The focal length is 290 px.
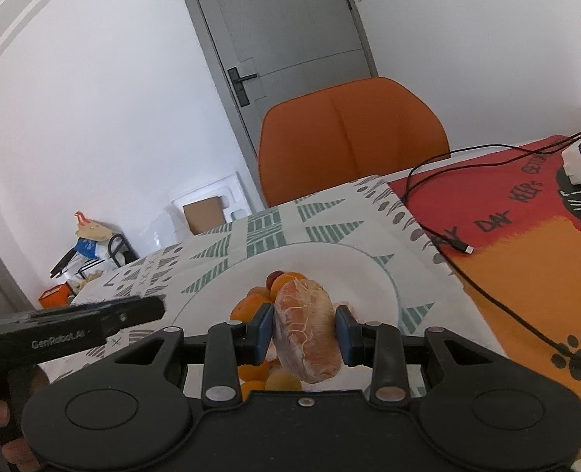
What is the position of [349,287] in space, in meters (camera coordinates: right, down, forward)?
(0.051, 0.044, 0.247)

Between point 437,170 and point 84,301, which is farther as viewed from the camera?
point 84,301

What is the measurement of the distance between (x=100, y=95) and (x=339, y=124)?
1.581 m

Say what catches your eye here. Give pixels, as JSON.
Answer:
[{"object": "black cable", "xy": [426, 167]}]

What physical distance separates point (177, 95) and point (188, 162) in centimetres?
41.3

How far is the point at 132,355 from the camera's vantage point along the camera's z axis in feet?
0.239

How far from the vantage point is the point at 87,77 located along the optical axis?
128.4 cm

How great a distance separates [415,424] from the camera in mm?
44

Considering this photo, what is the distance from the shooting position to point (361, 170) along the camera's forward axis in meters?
0.722

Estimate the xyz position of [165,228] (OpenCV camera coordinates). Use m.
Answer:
(-0.740, -0.047, 1.607)

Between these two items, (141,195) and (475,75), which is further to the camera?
(141,195)

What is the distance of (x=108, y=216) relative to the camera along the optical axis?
173.6 centimetres

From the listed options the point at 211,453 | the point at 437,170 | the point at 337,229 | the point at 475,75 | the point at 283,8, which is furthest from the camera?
the point at 283,8

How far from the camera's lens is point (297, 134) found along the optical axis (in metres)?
0.683

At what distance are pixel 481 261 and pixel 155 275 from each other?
0.463 meters

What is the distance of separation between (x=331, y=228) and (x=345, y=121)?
43.9 centimetres

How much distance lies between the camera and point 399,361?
0.068 metres

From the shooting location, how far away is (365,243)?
1.065 feet
